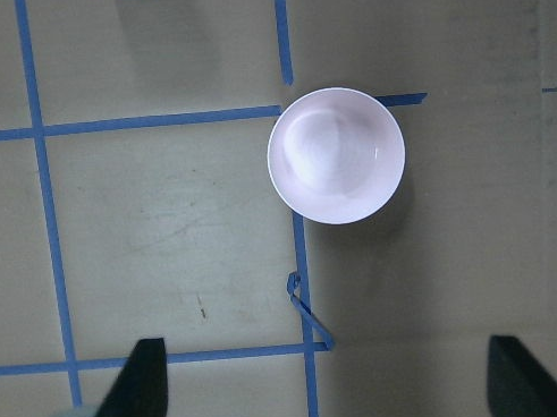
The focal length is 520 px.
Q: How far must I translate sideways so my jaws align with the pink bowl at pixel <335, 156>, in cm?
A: Around 3.1 cm to the right.
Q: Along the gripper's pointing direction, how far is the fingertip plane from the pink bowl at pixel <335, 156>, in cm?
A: I'd say 34.1 cm.
